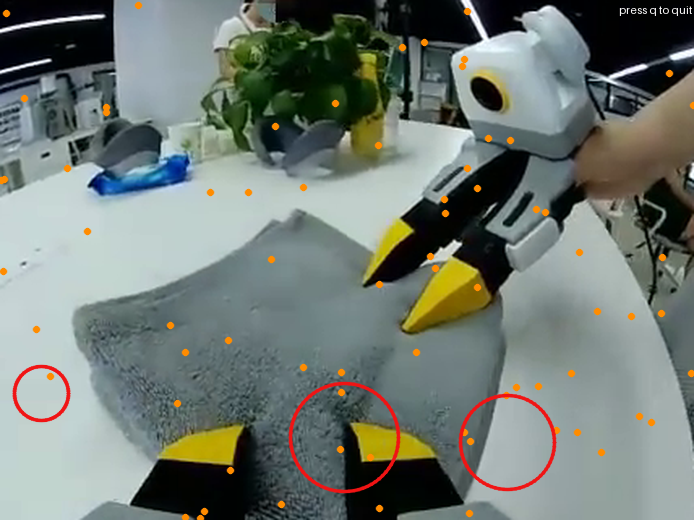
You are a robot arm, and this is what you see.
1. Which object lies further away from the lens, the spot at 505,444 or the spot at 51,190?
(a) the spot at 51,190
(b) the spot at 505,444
(a)
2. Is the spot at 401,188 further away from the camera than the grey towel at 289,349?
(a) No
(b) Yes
(b)
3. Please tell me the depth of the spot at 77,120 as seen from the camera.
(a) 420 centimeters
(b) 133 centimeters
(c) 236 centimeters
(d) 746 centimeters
(c)
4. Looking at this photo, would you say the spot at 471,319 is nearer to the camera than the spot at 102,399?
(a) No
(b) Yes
(a)
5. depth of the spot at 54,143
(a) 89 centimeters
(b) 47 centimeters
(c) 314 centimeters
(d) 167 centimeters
(d)
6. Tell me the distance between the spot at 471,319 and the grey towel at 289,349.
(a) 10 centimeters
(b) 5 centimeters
(a)
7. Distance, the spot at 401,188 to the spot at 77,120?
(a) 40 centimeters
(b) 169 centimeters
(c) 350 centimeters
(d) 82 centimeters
(c)
